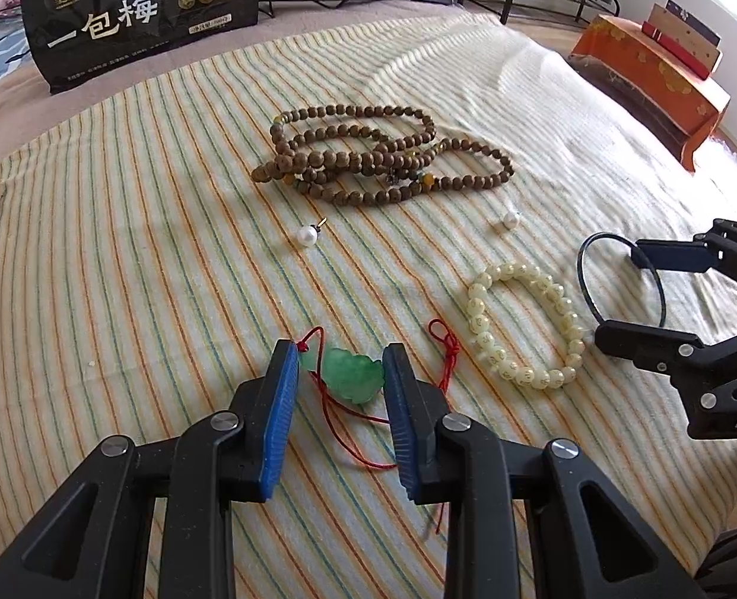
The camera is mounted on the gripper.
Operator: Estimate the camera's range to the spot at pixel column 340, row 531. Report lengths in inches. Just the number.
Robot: 4.0
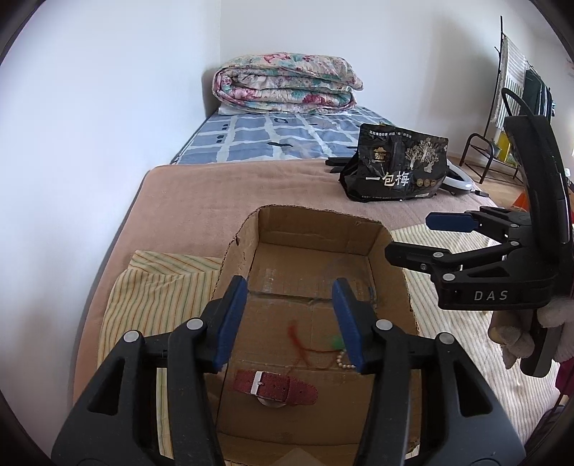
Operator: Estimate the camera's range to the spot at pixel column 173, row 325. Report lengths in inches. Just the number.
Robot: 7.8
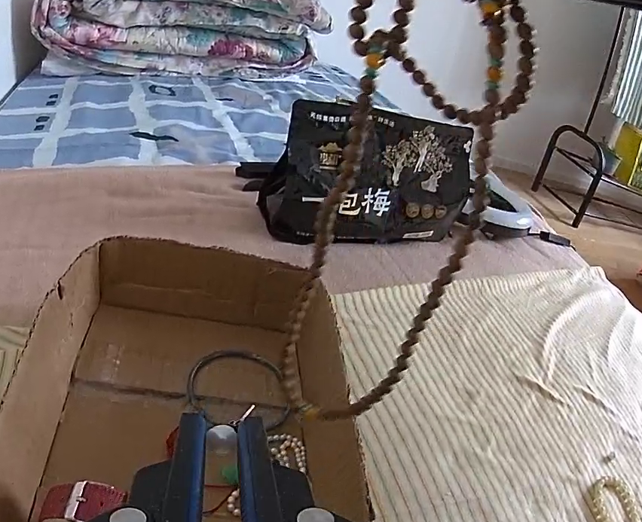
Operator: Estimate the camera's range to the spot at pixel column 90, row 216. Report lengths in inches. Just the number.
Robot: 16.9
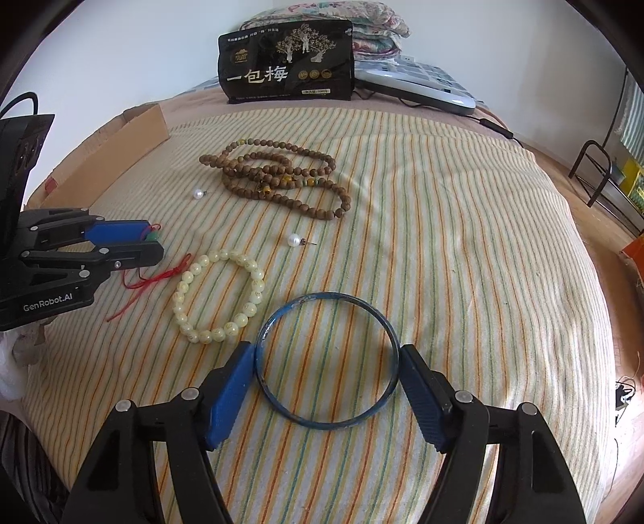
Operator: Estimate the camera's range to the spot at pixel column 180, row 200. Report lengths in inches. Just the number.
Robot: 7.3
